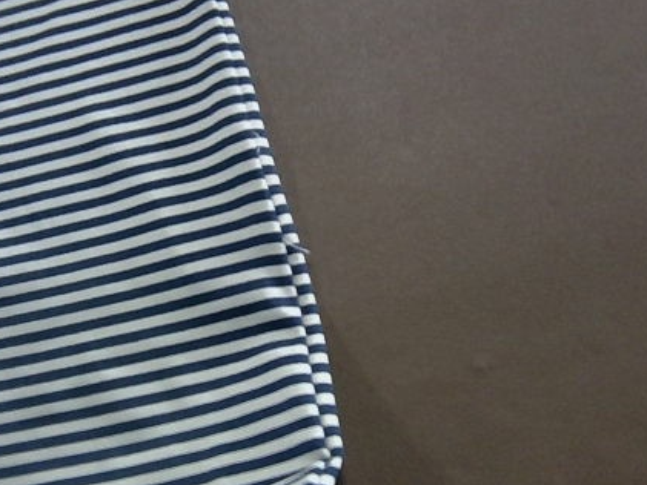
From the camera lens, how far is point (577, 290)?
198 mm

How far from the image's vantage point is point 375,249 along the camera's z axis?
0.206m

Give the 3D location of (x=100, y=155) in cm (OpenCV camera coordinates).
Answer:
(-7.0, -2.7, 22.0)

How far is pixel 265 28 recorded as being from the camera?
229 mm

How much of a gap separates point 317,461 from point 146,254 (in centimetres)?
7.8

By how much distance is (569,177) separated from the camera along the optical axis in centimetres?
20.7

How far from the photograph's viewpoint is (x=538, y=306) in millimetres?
198

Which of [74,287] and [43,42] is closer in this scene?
[74,287]

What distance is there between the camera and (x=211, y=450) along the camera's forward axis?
0.625 feet

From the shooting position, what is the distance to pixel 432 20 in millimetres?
225

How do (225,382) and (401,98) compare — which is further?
(401,98)

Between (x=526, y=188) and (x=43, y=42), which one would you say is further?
(x=43, y=42)

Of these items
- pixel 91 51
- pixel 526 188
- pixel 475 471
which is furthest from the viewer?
pixel 91 51

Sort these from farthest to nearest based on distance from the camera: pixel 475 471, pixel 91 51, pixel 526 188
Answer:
pixel 91 51 → pixel 526 188 → pixel 475 471

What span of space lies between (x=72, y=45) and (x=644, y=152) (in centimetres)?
18.1

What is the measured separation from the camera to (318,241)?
0.208 m

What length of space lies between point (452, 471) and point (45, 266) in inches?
5.19

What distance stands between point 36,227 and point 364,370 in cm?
11.0

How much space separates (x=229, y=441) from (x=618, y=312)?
110 mm

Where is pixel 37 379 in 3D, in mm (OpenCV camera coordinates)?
(-83, 40, 200)

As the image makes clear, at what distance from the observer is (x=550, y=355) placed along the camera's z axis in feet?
0.636

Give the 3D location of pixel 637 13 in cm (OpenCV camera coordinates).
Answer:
(9.2, -6.8, 22.0)

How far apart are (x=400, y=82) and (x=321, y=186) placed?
4.0 cm
